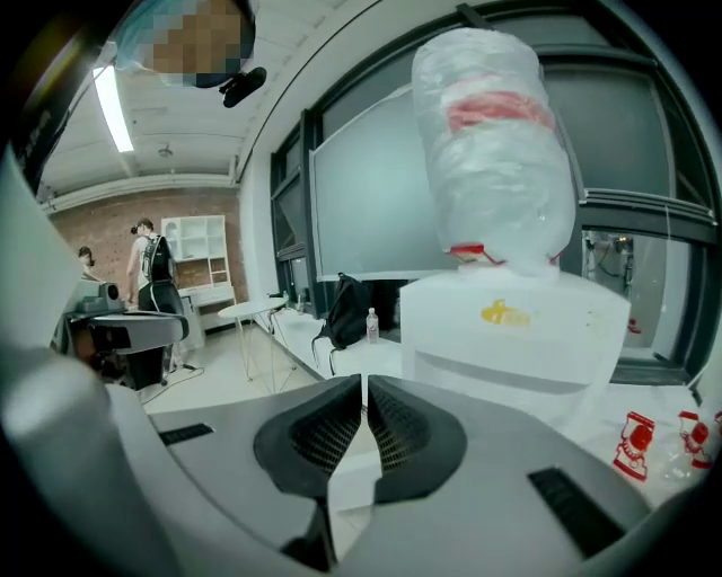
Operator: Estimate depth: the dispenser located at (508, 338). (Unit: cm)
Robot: The camera sees the dispenser located at (508, 338) at a depth of 17.6 cm.
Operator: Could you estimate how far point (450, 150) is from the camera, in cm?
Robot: Point (450, 150) has a depth from the camera of 21.9 cm.
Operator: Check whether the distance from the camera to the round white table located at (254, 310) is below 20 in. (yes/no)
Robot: No.
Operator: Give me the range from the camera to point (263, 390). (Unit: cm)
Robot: From the lens, point (263, 390) is about 118.7 cm away.
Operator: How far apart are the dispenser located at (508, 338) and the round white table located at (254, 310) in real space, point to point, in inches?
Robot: The direct distance between the dispenser located at (508, 338) and the round white table located at (254, 310) works out to 52.4 in.
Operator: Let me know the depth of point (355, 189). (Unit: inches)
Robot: Point (355, 189) lies at roughly 48.4 in from the camera.
